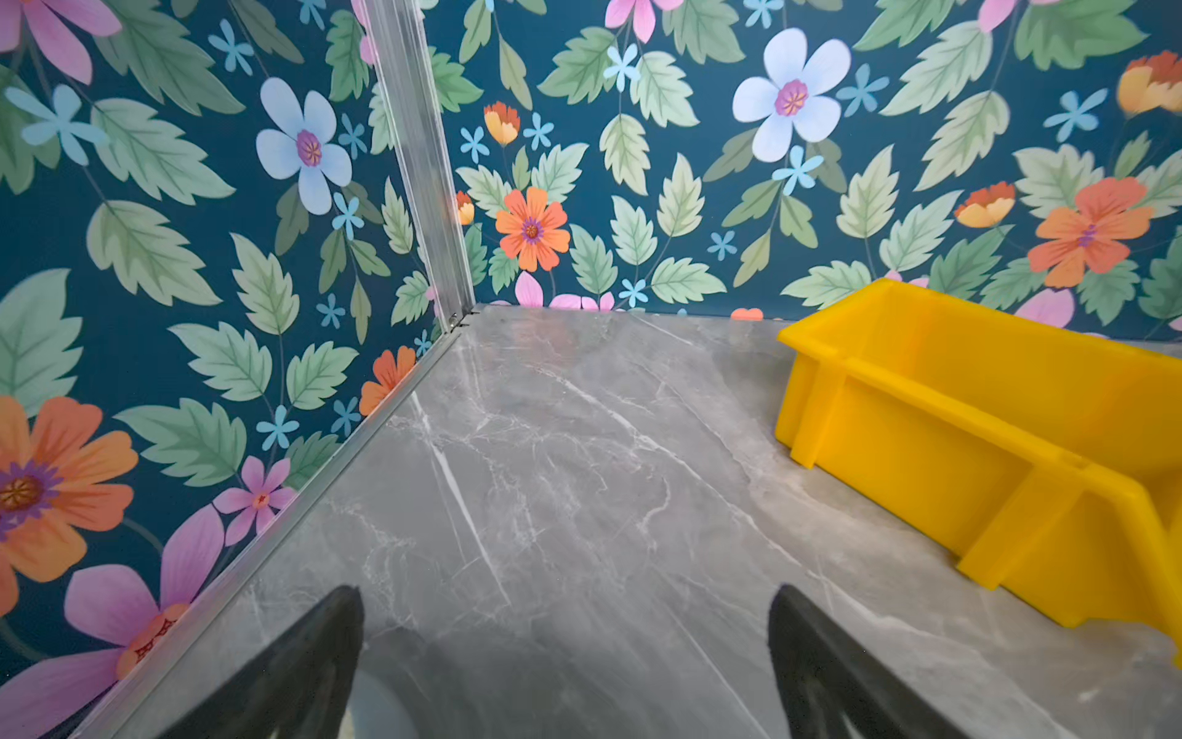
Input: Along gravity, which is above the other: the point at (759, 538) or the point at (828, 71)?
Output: The point at (828, 71)
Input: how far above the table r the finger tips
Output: Roughly 0.114 m
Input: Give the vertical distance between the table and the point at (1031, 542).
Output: Roughly 0.035 m
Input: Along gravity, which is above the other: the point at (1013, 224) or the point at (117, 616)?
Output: The point at (1013, 224)
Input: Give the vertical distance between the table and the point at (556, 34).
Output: Roughly 0.248 m
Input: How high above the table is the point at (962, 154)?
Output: Roughly 0.140 m
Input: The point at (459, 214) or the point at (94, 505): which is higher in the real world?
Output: The point at (459, 214)
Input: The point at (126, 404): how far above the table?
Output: Roughly 0.091 m
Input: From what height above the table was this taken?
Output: Roughly 0.207 m
